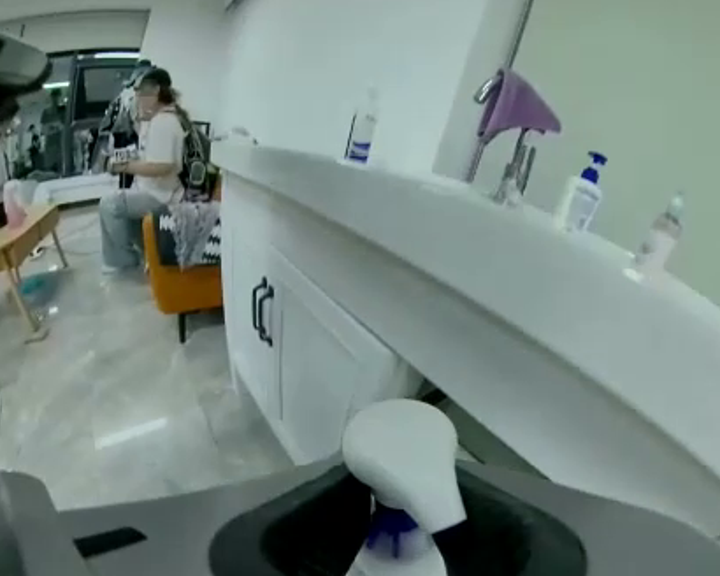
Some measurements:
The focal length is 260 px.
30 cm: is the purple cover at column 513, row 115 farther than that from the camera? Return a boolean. true
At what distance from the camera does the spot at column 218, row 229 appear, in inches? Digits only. 38.3
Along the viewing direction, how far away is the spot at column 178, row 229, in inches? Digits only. 35.1
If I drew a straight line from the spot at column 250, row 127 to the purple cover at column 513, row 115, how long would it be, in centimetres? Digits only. 206.3
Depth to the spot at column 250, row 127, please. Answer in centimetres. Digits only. 188.2
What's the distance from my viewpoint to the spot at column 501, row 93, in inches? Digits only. 14.8
